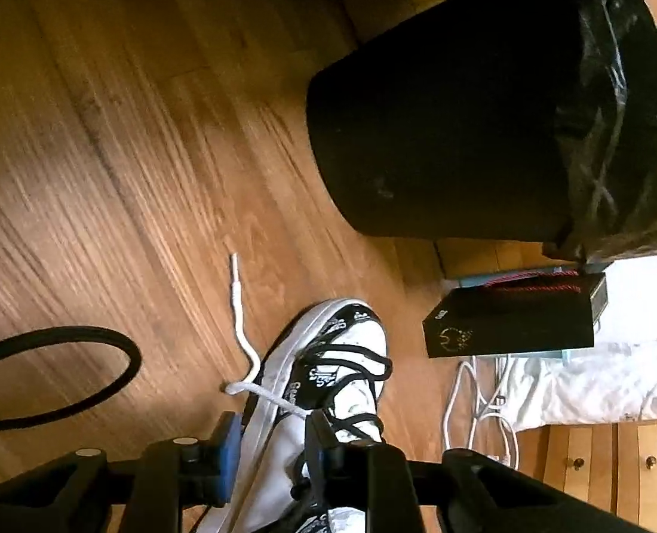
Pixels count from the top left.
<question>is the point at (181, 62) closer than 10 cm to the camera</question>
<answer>No.</answer>
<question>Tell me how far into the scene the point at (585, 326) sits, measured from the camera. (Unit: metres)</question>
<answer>It's 0.448 m away.</answer>
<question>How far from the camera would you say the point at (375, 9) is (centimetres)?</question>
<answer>Approximately 50.1 cm.</answer>
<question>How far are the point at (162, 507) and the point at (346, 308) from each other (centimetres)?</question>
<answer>Roughly 25.3 cm.</answer>
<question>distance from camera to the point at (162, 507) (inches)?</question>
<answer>The point at (162, 507) sits about 2.6 in away.</answer>
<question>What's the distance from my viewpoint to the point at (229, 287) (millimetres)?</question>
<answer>Close to 271 mm.</answer>
